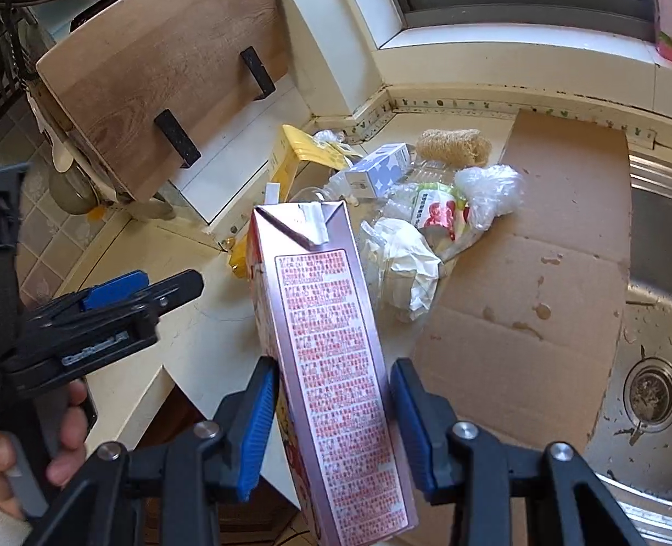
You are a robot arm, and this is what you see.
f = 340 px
Q1. Please determine how far apart the spot at pixel (x=275, y=28) and the spot at pixel (x=338, y=158) are. I need it in mm.
A1. about 215 millimetres

Q2. Camera-wise, the spot at pixel (x=275, y=28) or the spot at pixel (x=120, y=223), which is closer?
A2. the spot at pixel (x=275, y=28)

Q3. How far is the spot at pixel (x=530, y=33) from where the picture was taken (mm)?
A3. about 330 millimetres

Q4. So how far away from us is the spot at pixel (x=338, y=158) in this picture (mm)?
A4. about 419 millimetres

Q5. Let me know the depth of the spot at pixel (x=186, y=316). I need it in mm.
A5. about 429 millimetres

Q6. In this picture, how far from the camera is the spot at pixel (x=98, y=134) (mm)?
A6. about 257 millimetres

Q7. Depth of the spot at pixel (x=507, y=169) from the viewer (mm)?
A7. about 281 millimetres

